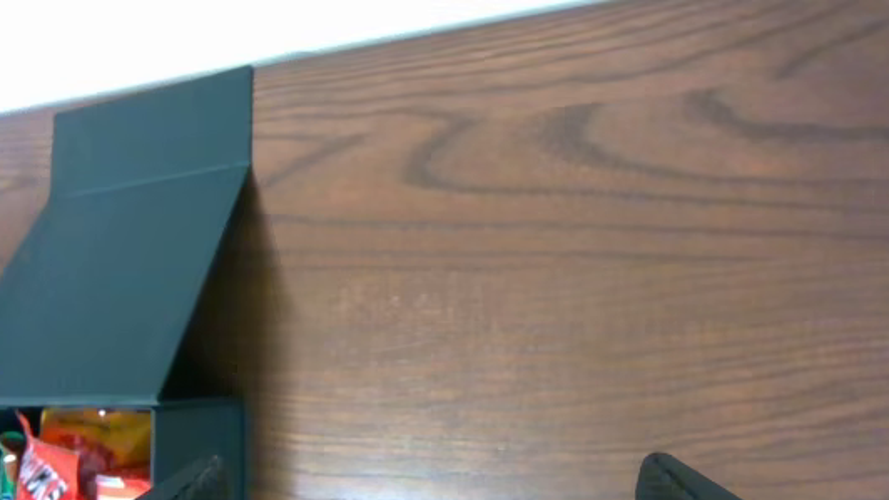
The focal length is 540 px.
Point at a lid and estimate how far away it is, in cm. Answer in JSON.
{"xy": [72, 335], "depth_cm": 34.4}
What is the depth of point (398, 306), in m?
0.34
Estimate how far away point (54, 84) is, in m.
0.47
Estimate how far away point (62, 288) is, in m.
0.38
